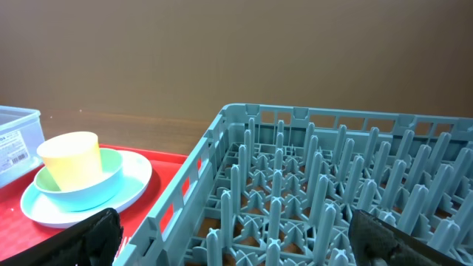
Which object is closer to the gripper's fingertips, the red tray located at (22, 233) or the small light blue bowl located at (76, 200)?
the small light blue bowl

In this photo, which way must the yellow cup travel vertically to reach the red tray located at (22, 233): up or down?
down

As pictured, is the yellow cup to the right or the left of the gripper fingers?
left

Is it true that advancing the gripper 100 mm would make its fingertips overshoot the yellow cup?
no

